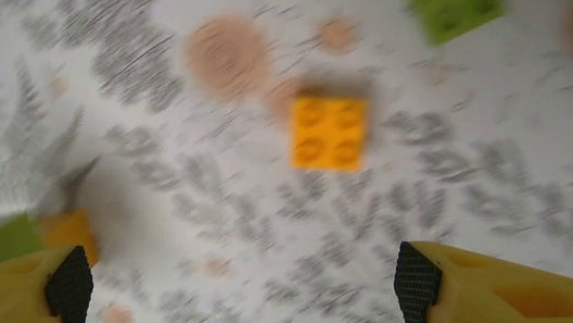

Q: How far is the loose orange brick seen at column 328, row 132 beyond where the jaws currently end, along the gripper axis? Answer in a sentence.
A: Along where the gripper points, the separation between its tips and the loose orange brick seen at column 328, row 132 is 0.094 metres.
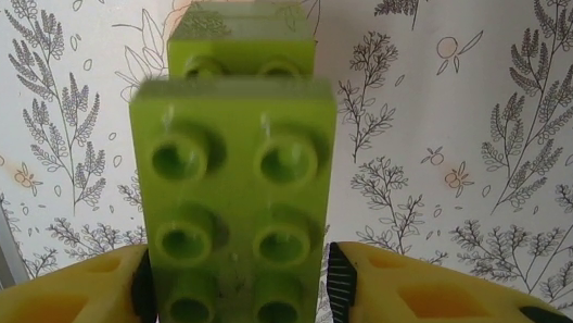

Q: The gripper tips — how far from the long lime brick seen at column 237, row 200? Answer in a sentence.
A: Measured from the fingertips, the long lime brick seen at column 237, row 200 is 0.025 metres away.
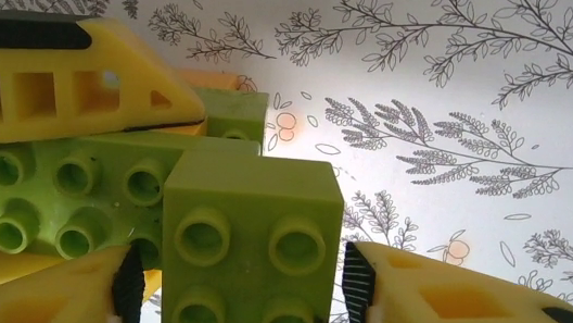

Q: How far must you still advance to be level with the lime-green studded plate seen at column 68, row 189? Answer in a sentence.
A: The approach depth from the fingertips to the lime-green studded plate seen at column 68, row 189 is about 0.008 metres.
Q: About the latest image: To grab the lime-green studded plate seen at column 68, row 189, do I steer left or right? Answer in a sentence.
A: Relative to the gripper, the lime-green studded plate seen at column 68, row 189 is on the left.
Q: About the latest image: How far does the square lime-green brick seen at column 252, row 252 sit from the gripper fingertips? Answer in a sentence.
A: Distance from the claw tips to the square lime-green brick seen at column 252, row 252 is estimated at 0.017 metres.
